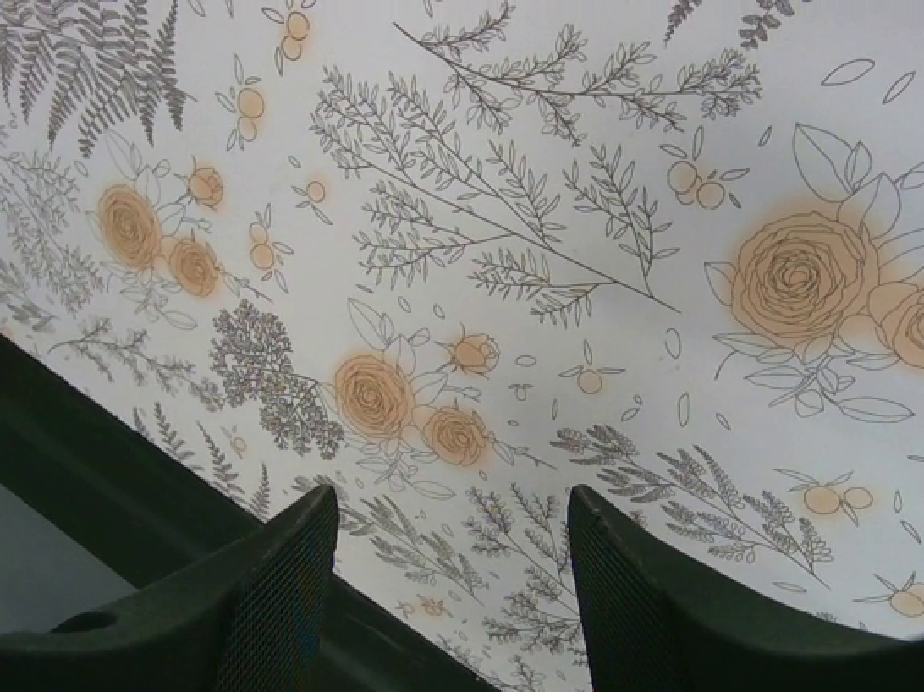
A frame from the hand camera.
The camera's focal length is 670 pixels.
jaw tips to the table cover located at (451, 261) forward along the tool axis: 4.9 in
